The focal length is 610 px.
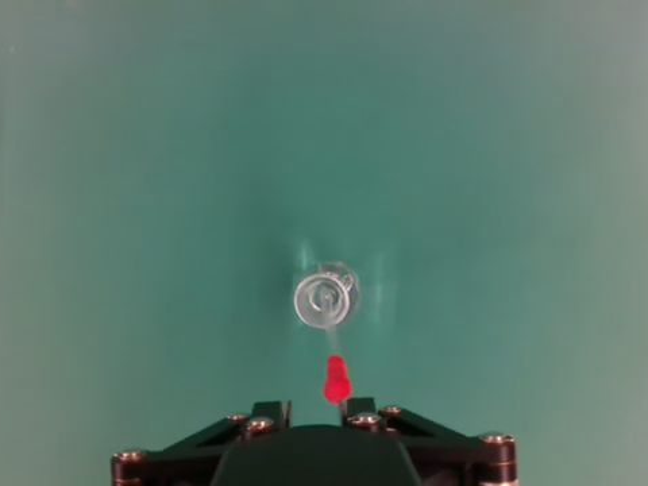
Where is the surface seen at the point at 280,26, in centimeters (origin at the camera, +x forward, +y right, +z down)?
(47.5, -3.4, -16.7)

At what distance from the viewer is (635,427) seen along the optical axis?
45.5cm

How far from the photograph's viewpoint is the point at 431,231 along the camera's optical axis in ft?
1.53

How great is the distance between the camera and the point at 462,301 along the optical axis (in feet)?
1.53

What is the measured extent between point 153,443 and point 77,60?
31.6cm

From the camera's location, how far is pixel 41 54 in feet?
1.63

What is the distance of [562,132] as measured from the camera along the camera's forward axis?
0.45m

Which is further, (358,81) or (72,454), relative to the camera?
(72,454)

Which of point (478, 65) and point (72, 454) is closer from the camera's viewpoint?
point (478, 65)

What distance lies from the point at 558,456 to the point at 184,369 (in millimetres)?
297

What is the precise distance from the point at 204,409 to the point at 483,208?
27.2cm

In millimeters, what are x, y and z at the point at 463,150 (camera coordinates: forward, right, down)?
(462, 105, -70)

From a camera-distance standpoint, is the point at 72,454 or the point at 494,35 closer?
the point at 494,35

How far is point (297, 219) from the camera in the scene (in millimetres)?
478

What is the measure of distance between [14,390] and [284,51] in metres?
0.35

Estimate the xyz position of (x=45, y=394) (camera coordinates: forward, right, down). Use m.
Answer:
(0.504, -0.231, 0.126)

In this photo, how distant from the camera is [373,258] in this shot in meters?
0.47

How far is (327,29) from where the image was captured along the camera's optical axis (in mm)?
471

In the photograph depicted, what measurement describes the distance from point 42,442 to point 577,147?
485 mm

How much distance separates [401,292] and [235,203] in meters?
0.15

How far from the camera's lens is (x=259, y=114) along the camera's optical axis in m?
0.48
